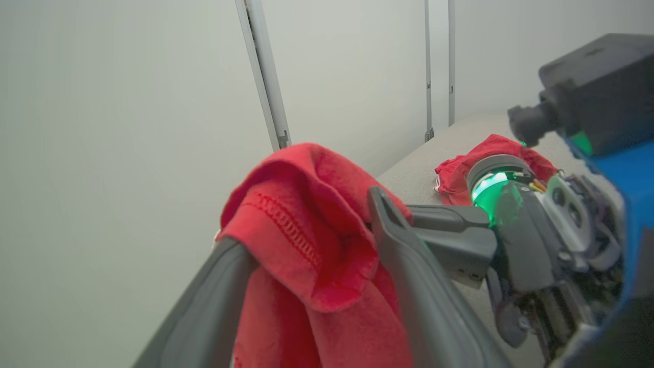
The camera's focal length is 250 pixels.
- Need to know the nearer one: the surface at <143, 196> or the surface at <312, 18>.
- The surface at <143, 196>.
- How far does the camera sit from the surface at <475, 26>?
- 118.5cm.
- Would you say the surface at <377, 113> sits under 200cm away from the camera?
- Yep.
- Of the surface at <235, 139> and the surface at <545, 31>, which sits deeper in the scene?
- The surface at <545, 31>.
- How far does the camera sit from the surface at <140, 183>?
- 50.6cm.
